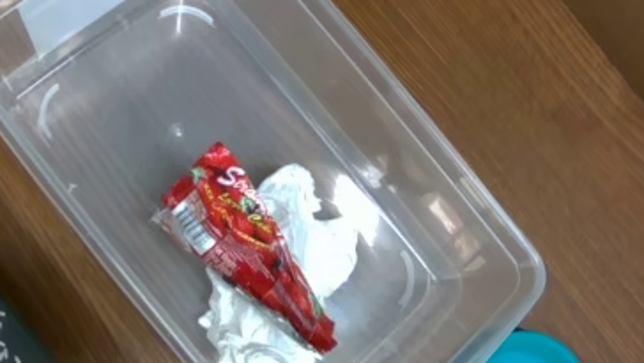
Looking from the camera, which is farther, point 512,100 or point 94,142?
point 512,100

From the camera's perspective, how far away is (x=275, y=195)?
35.6 cm

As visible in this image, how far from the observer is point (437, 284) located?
16.98 inches

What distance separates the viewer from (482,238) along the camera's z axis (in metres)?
0.36

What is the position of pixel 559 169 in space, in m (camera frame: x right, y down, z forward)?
(0.186, -0.009, 0.493)

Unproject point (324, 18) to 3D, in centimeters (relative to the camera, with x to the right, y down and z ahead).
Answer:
(0.0, -9.5, 34.7)

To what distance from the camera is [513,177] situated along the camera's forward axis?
18.83 inches

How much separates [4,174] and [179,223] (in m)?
0.13

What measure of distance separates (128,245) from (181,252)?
0.04 metres

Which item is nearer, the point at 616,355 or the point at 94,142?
the point at 94,142

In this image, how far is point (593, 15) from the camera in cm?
52.1

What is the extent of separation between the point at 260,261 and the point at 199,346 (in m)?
0.09

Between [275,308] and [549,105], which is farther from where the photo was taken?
[549,105]

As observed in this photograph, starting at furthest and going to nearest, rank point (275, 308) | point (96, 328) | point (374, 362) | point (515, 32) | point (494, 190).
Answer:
point (515, 32)
point (494, 190)
point (374, 362)
point (96, 328)
point (275, 308)

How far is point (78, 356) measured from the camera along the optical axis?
0.35 metres

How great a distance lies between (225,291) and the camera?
35.1 centimetres

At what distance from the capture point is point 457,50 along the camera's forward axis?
0.49 m

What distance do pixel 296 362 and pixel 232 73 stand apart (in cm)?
21.0

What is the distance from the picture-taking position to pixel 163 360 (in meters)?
0.37

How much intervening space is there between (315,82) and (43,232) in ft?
0.70

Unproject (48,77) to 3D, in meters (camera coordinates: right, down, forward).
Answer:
(-0.188, -0.073, 0.377)

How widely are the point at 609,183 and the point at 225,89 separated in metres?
0.32

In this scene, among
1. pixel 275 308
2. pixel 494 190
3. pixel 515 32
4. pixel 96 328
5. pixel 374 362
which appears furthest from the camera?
pixel 515 32
